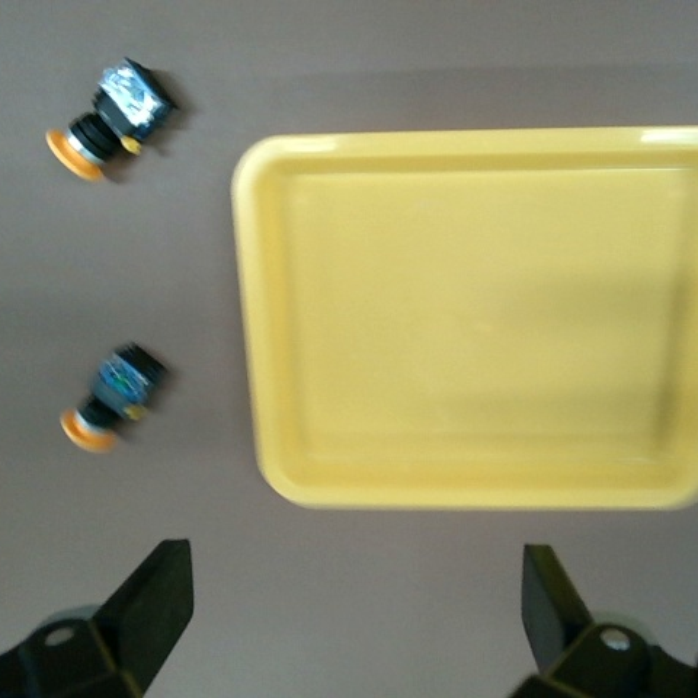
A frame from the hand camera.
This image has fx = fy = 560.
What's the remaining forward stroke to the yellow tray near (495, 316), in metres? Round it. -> about 0.25m
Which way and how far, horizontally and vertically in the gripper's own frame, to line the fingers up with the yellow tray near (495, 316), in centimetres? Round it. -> right by 8cm and up by 6cm
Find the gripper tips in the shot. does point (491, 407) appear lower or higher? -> higher
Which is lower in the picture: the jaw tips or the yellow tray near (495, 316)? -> the jaw tips
